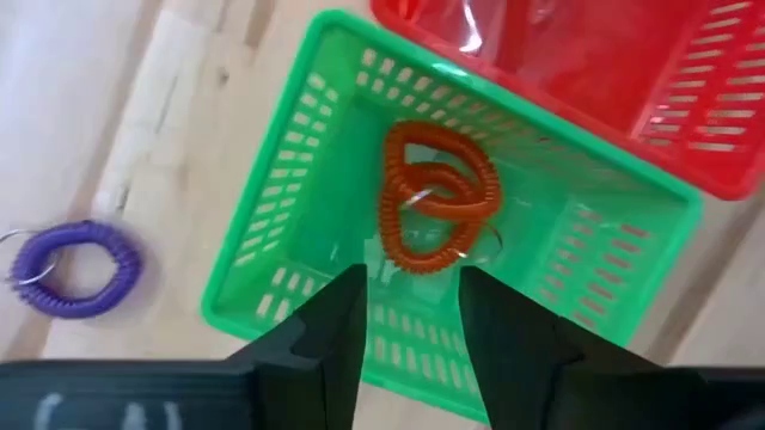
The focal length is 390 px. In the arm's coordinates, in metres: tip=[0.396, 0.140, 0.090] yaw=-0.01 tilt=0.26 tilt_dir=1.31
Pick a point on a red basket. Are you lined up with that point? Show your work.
Red basket: at (643, 67)
Spot straight below the gripper: (398, 246)
Gap right in the picture: about 0.117 m
Gap up in the picture: about 0.083 m
Picture right, in the arm's axes = (cos(yaw), sin(yaw)) = (cos(-0.01), sin(-0.01)) = (1.000, -0.010)
Picture up, in the arm's axes = (-sin(yaw), cos(yaw)) = (0.010, 1.000)
Move = gap right * picture right + gap up * picture up = 0.117 * (1.000, -0.010) + 0.083 * (0.010, 1.000) = (0.118, 0.082) m
New position = tip + move = (0.396, 0.140) + (0.118, 0.082) = (0.514, 0.222) m
Distance to move = sqrt(0.118^2 + 0.082^2) = 0.144 m
Lined up (within 0.02 m)? 0.144 >= 0.02, so no
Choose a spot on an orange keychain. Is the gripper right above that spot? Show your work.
Orange keychain: at (473, 202)
Spot straight below the gripper: (398, 246)
Gap right in the picture: about 0.032 m
Gap up in the picture: about 0.020 m
Picture right, in the arm's axes = (cos(yaw), sin(yaw)) = (cos(-0.01), sin(-0.01)) = (1.000, -0.010)
Picture up, in the arm's axes = (-sin(yaw), cos(yaw)) = (0.010, 1.000)
Move = gap right * picture right + gap up * picture up = 0.032 * (1.000, -0.010) + 0.020 * (0.010, 1.000) = (0.032, 0.020) m
New position = tip + move = (0.396, 0.140) + (0.032, 0.020) = (0.428, 0.160) m
Distance to move = sqrt(0.032^2 + 0.020^2) = 0.038 m
Lined up (within 0.02 m)? 0.038 >= 0.02, so no
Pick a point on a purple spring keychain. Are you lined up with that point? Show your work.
Purple spring keychain: at (32, 266)
Spot straight below the gripper: (398, 246)
Gap right in the picture: about -0.164 m
Gap up in the picture: about -0.006 m
Picture right, in the arm's axes = (cos(yaw), sin(yaw)) = (cos(-0.01), sin(-0.01)) = (1.000, -0.010)
Picture up, in the arm's axes = (-sin(yaw), cos(yaw)) = (0.010, 1.000)
Move = gap right * picture right + gap up * picture up = -0.164 * (1.000, -0.010) + (-0.006) * (0.010, 1.000) = (-0.164, -0.004) m
New position = tip + move = (0.396, 0.140) + (-0.164, -0.004) = (0.232, 0.136) m
Distance to move = sqrt((-0.164)^2 + (-0.004)^2) = 0.164 m
Lined up (within 0.02 m)? 0.164 >= 0.02, so no
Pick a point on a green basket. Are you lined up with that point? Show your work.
Green basket: at (595, 220)
Spot straight below the gripper: (398, 246)
Gap right in the picture: about 0.090 m
Gap up in the picture: about 0.012 m
Picture right, in the arm's axes = (cos(yaw), sin(yaw)) = (cos(-0.01), sin(-0.01)) = (1.000, -0.010)
Picture up, in the arm's axes = (-sin(yaw), cos(yaw)) = (0.010, 1.000)
Move = gap right * picture right + gap up * picture up = 0.090 * (1.000, -0.010) + 0.012 * (0.010, 1.000) = (0.090, 0.011) m
New position = tip + move = (0.396, 0.140) + (0.090, 0.011) = (0.486, 0.151) m
Distance to move = sqrt(0.090^2 + 0.011^2) = 0.091 m
Lined up (within 0.02 m)? 0.091 >= 0.02, so no
